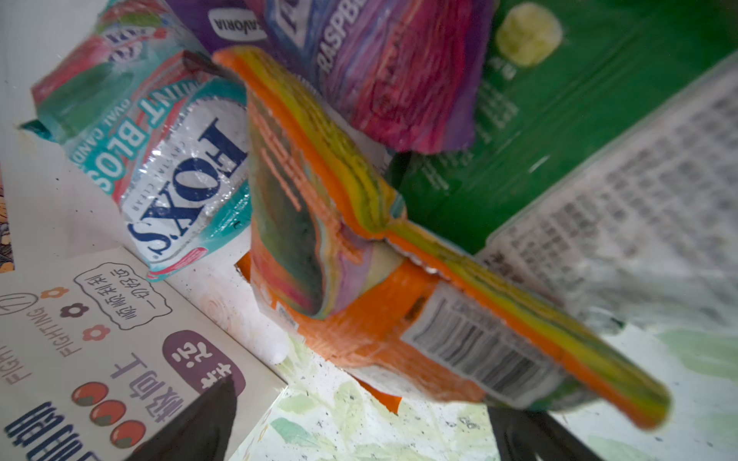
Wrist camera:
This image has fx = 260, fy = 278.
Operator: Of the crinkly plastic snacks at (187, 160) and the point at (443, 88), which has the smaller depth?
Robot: The point at (443, 88).
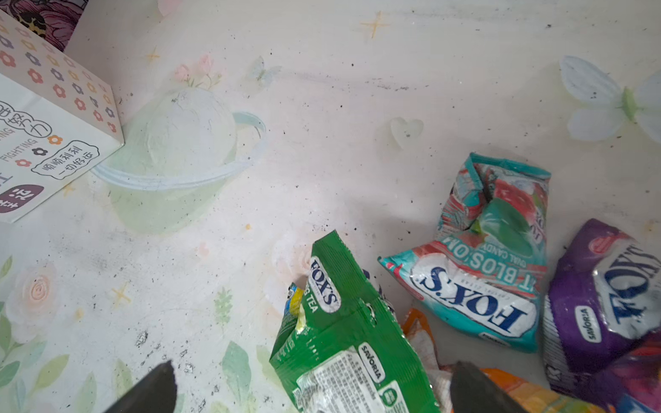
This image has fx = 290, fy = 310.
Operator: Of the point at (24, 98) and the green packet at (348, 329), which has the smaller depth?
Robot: The green packet at (348, 329).
